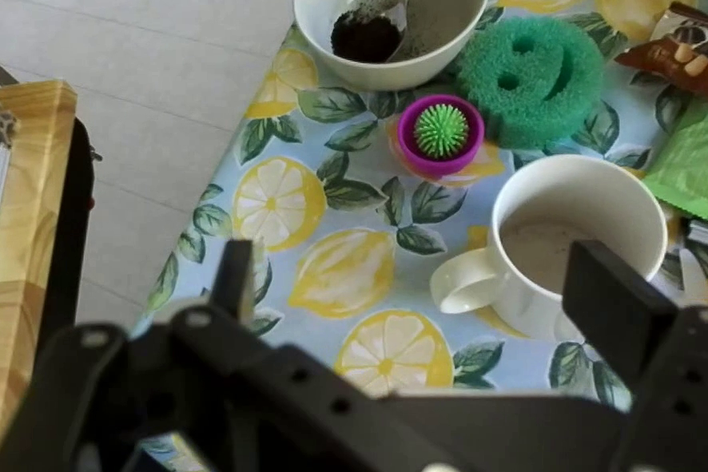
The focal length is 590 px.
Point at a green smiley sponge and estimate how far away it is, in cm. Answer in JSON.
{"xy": [532, 82], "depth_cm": 40.8}
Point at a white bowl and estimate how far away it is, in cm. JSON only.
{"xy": [308, 6], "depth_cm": 46.5}
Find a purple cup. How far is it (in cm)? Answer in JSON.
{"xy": [403, 141], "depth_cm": 42.2}
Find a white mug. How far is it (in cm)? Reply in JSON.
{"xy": [509, 287], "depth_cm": 33.5}
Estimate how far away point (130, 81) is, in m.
1.569
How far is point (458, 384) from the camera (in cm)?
36.9
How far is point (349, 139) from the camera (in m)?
0.465
